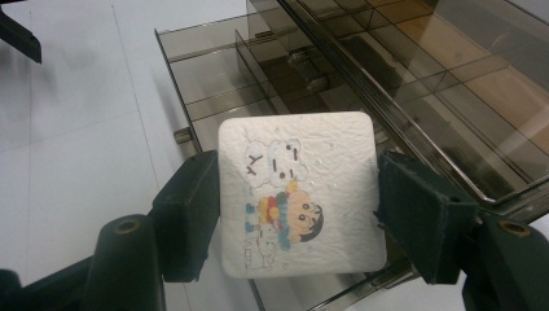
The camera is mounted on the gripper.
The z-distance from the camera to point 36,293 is 0.054 meters.
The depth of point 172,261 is 0.068 meters.
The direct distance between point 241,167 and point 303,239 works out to 0.028 meters.
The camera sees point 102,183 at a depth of 0.218 meters.
